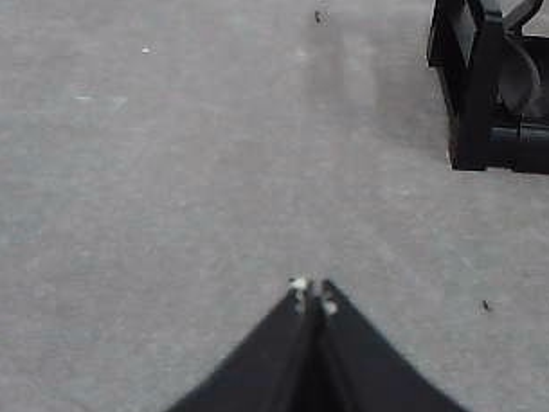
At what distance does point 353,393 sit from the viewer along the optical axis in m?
0.09

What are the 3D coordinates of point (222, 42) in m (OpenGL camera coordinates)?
(-0.030, 0.095, -0.468)

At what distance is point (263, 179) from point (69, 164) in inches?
3.38

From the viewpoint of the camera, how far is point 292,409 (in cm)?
10.3

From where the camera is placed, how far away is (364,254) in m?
0.33

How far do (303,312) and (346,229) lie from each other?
22.2 centimetres

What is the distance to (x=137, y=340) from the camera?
0.943 feet

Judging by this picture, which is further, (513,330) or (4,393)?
(513,330)

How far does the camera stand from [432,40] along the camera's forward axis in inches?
18.40

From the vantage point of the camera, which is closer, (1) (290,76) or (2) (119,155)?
(2) (119,155)

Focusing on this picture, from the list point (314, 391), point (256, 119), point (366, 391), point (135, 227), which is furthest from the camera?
point (256, 119)

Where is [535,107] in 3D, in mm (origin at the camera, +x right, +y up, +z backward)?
(124, 47, -382)

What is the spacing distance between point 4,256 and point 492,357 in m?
0.18

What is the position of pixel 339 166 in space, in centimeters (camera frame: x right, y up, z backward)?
(3.0, 1.8, -37.5)

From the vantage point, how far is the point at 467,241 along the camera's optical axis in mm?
336

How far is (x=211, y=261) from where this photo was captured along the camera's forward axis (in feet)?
1.05

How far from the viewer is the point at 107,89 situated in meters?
0.42

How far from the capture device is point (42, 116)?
39.5 centimetres

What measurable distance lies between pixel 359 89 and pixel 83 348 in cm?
21.5

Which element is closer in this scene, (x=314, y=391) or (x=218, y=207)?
(x=314, y=391)

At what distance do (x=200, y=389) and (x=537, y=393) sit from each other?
8.17 inches

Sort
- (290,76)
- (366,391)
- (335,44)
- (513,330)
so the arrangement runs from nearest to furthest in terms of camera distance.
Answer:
(366,391)
(513,330)
(290,76)
(335,44)

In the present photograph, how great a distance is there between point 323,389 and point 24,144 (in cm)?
29.6
